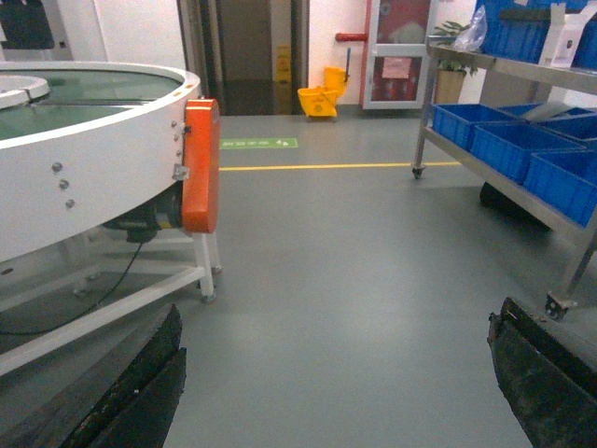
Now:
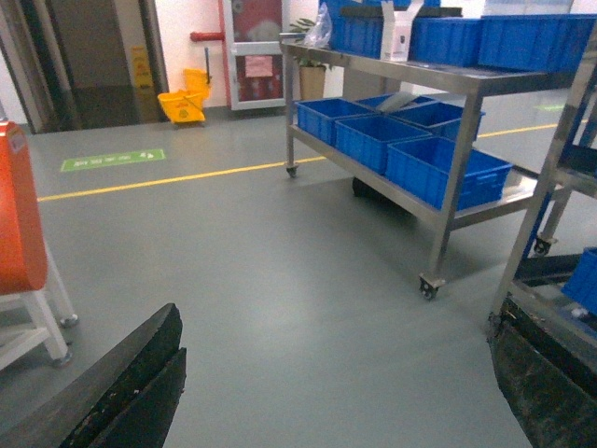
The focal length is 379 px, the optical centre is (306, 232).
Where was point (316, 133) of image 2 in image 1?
[451, 137]
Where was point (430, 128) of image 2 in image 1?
[584, 141]
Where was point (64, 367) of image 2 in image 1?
[210, 303]
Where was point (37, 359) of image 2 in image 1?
[191, 294]
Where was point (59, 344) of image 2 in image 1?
[209, 284]
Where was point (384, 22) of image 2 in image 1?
[550, 26]
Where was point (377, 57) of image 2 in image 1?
[535, 62]
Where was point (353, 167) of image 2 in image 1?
[487, 173]
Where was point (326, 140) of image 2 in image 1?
[462, 144]
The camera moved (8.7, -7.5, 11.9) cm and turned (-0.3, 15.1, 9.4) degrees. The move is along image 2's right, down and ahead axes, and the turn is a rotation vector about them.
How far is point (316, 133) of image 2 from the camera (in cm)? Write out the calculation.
Match in image 1: (451, 137)
Lens distortion: small
With the camera's turn undone = (451, 137) rotated by (0.3, -15.1, -9.4) degrees = (329, 127)
Disparity in x = 329 - 316 = 13 px
Pixels from centre = 329 - 306 = 23 px
Depth = (focal length * move right - pixels from centre * move ahead) / disparity = (379 * 8.7 - 23 * 11.9) / 13 = (3297.3 - 273.7) / 13 = 3023.6 / 13 = 232.6 cm
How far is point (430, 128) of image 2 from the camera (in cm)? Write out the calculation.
Match in image 1: (584, 141)
Lens distortion: small
With the camera's turn undone = (584, 141) rotated by (0.3, -15.1, -9.4) degrees = (438, 120)
Disparity in x = 438 - 430 = 8 px, too small to triangulate
Estimated depth: about 197.3 cm
